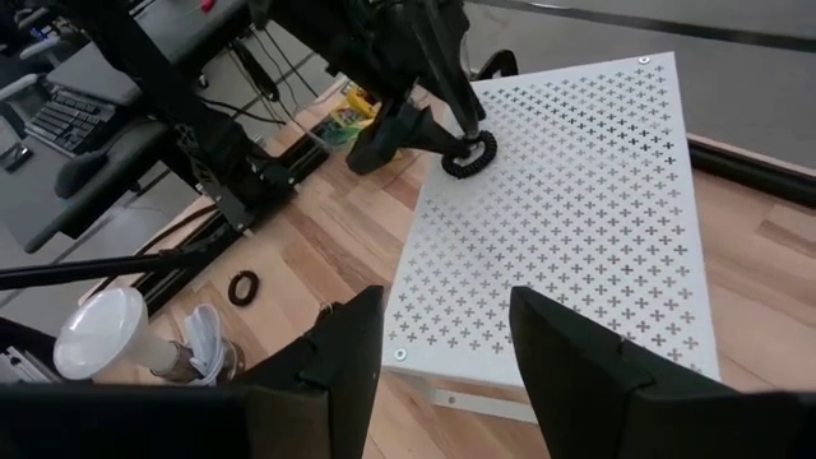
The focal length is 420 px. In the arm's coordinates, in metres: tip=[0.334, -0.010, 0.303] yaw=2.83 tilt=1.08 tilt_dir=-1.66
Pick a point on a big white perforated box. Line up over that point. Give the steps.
Big white perforated box: pixel (568, 223)
Spot straight below the gripper: (542, 447)
Offset right in the image: about 0.048 m
Offset up in the image: about 0.153 m
Image right, in the arm's axes = (cos(yaw), sin(yaw)) = (cos(2.83), sin(2.83)) = (-0.952, 0.307)
Image up, in the arm's axes = (-sin(yaw), cos(yaw)) = (-0.307, -0.952)
Move = offset right * image right + offset up * image up = 0.048 * (-0.952, 0.307) + 0.153 * (-0.307, -0.952) = (-0.093, -0.131) m
Target = tip + move = (0.334, -0.010) + (-0.093, -0.131) = (0.241, -0.141) m
Distance to move = sqrt((-0.093)^2 + (-0.131)^2) = 0.161 m
Already lined up (within 0.02 m)? 0.161 >= 0.02, so no
